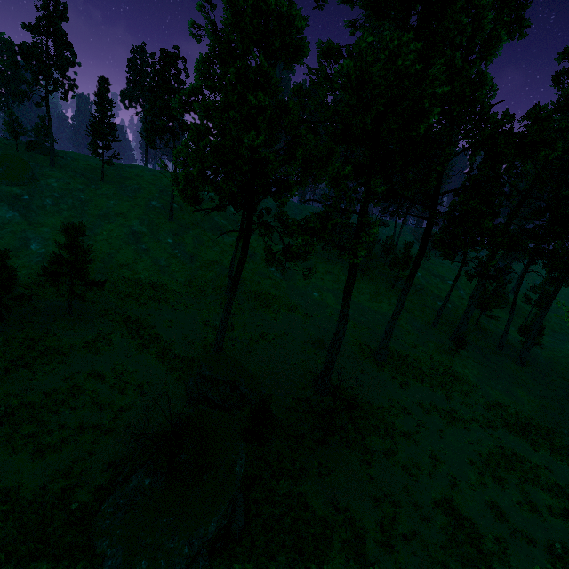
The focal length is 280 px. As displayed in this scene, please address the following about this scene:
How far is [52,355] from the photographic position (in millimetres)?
21641

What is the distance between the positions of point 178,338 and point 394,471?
21.1 meters

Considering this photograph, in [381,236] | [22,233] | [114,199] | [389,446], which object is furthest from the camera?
[381,236]

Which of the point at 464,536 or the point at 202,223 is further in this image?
the point at 202,223

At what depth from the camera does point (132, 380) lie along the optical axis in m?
21.7

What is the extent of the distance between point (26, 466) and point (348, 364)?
24.8 metres

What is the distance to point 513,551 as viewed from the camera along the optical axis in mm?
15320

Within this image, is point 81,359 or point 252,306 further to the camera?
point 252,306

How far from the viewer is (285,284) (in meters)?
44.8

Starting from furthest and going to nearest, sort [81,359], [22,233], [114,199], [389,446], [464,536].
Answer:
[114,199] > [22,233] > [81,359] > [389,446] > [464,536]

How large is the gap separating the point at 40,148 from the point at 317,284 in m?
53.9

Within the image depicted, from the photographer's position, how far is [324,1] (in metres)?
16.8

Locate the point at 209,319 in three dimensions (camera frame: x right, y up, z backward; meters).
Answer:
(-8.38, -3.92, -31.73)

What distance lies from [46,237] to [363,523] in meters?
43.9

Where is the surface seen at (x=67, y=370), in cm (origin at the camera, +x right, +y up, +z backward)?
(-1581, -624, -2069)

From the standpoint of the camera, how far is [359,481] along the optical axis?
17.5 m

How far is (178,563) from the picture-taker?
11.8 meters

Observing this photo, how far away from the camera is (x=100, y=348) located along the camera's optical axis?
23781 mm

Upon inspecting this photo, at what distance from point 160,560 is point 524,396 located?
3719cm

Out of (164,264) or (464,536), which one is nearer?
(464,536)

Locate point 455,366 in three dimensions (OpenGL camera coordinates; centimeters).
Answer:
(2053, -986, -3412)

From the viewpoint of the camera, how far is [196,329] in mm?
29781

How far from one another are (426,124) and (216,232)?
139 feet
